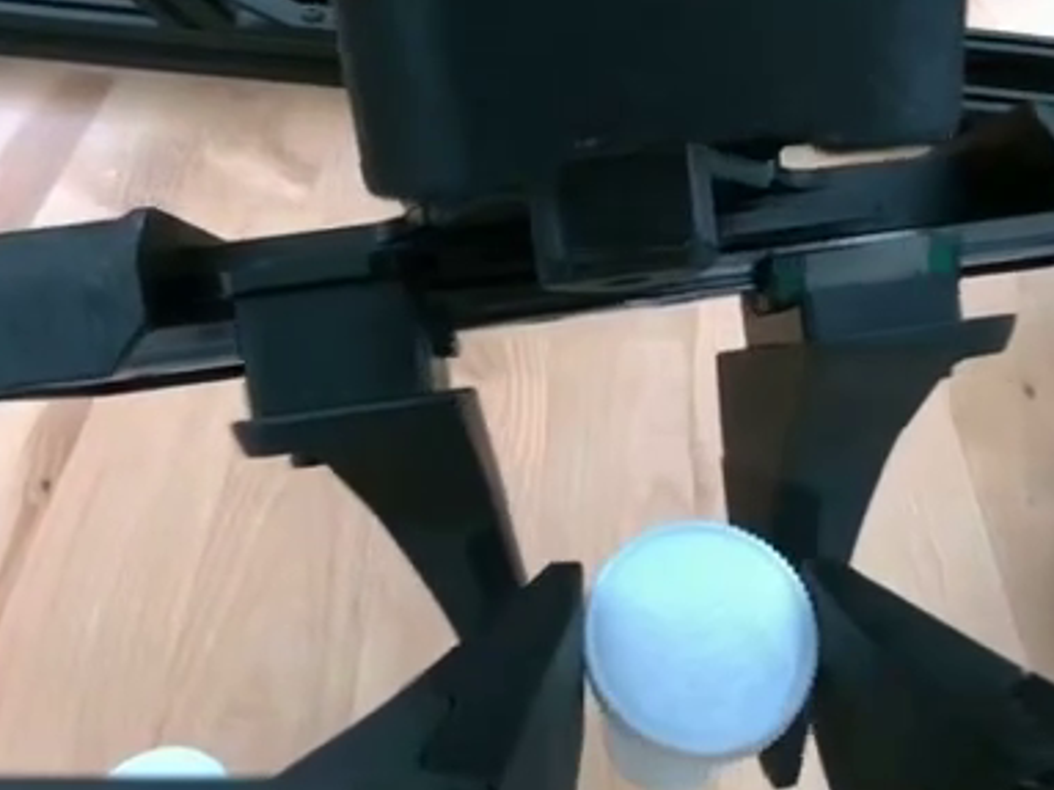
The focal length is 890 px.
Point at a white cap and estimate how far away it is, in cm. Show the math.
Position in the image: (700, 642)
Edges: (701, 521), (701, 758)
Span in the image = 758 - 521 = 237 px
Physical span ~ 2.6 cm
Distance from the camera = focal length * physical span / span in the image = 890 * 2.6 / 237 = 9.8 cm
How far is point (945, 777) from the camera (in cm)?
6.8
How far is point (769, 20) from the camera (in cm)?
7.1
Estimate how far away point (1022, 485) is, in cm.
29.2
